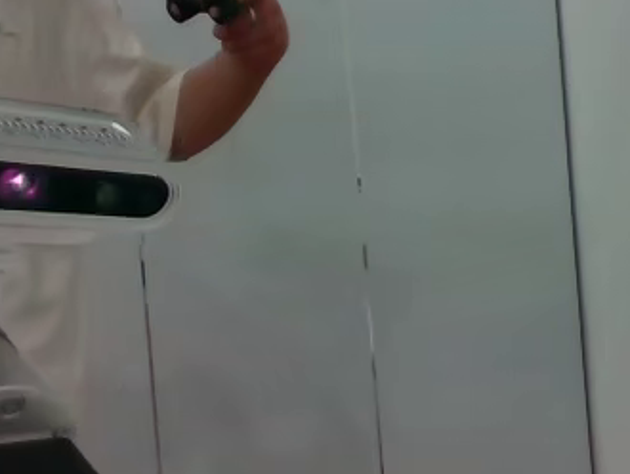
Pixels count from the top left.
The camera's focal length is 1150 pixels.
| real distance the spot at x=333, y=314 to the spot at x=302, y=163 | 0.2m |
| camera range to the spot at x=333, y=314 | 1.8m |
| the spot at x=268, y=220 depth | 1.8m |
